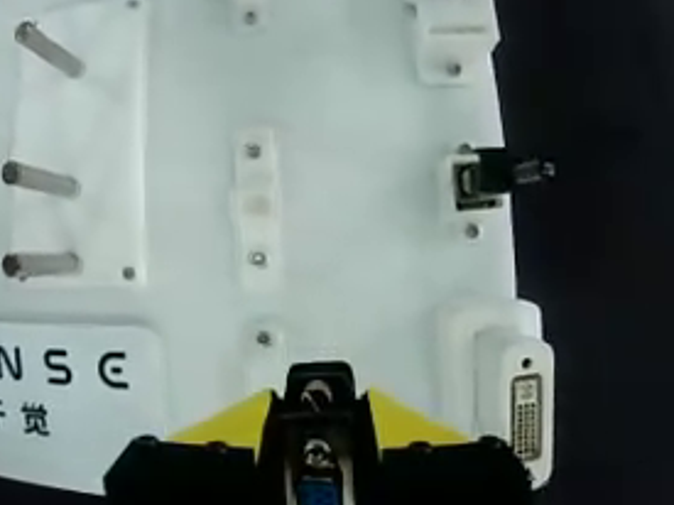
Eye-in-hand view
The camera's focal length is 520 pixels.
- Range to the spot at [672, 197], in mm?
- 197 mm.
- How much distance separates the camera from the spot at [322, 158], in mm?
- 190 mm.
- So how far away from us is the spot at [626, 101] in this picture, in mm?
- 197 mm.
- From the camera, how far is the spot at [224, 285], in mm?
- 190 mm.
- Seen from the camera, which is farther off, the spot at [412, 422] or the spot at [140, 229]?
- The spot at [140, 229].
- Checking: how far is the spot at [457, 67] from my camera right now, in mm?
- 186 mm.
